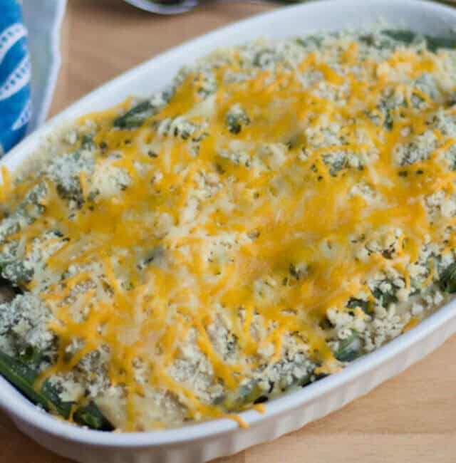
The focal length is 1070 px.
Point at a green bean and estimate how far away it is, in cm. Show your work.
Pixel: (135, 116)
Opposite edges: (116, 127), (153, 106)
Apparent size = √((153 - 116)² + (127 - 106)²) = 43 px
Real size ≈ 2.2 cm
Depth = focal length × real size / apparent size = 1070 × 2.2 / 43 = 54.7 cm
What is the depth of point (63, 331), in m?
0.465
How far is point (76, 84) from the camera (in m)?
0.641
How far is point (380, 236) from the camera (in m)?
0.488
